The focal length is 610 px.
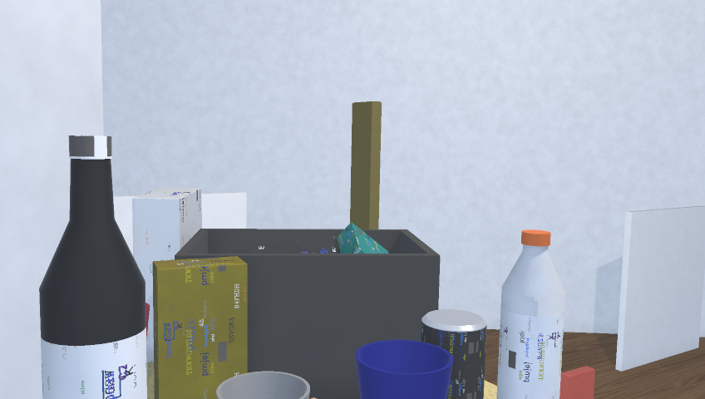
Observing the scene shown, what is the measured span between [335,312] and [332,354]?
0.049 metres

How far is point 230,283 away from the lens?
625mm

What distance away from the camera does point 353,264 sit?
27.46 inches

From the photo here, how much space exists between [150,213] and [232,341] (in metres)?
0.249

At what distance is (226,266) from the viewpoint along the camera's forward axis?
24.48 inches

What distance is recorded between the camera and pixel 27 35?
0.527m

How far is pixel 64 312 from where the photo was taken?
1.442 feet

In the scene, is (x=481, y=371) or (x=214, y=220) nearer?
(x=481, y=371)

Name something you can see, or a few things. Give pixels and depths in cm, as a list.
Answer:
- bottle [92,293]: 44.1 cm

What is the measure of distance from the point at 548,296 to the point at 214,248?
0.463 m

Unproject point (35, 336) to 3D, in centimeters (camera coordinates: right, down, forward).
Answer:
(-28.7, 12.4, 55.3)

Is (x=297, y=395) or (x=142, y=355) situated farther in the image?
(x=297, y=395)

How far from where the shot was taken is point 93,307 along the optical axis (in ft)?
1.448

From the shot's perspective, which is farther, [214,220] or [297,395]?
[214,220]

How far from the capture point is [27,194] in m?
0.536

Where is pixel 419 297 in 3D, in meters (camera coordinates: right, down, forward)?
(0.078, 0.113, 0.709)

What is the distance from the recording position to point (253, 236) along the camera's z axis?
0.871 m

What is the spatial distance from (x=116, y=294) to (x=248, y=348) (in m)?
0.270
